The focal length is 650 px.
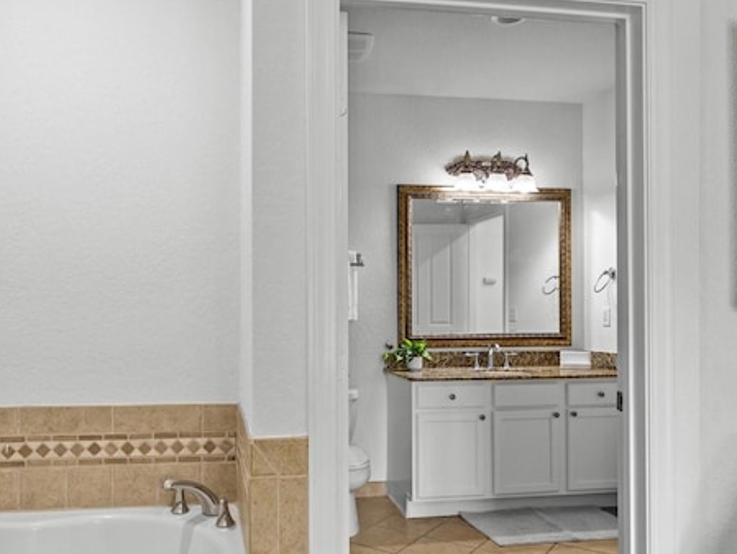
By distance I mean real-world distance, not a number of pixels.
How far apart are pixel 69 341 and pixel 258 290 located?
0.87 metres

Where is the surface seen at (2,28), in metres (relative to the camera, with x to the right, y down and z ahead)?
(-1.21, -0.82, 2.07)

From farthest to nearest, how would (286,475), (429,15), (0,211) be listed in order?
(429,15) > (0,211) > (286,475)

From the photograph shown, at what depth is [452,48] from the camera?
3692 mm

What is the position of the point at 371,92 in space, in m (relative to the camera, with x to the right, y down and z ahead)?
(0.01, -1.18, 4.25)

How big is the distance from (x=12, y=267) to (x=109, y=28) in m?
0.87

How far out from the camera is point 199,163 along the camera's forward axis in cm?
223

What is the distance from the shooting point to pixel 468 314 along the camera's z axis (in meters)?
4.33

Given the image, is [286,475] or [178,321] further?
[178,321]

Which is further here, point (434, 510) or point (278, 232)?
point (434, 510)

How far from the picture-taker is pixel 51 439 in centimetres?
204

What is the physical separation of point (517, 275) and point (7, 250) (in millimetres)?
3256

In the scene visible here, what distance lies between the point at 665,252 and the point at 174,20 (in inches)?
68.6

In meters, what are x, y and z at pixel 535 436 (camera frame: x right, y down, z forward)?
(0.97, 0.93, 3.83)

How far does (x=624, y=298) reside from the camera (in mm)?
1929

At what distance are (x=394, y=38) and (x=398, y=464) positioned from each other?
2.46 m

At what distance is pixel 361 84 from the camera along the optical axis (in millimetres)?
4147

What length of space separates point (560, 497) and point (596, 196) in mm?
1988

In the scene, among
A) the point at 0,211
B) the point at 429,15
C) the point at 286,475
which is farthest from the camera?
the point at 429,15

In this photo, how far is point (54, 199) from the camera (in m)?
2.09

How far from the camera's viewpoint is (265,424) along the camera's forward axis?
1.62m

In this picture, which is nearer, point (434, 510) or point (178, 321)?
point (178, 321)

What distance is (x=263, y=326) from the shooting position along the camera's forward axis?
5.35ft
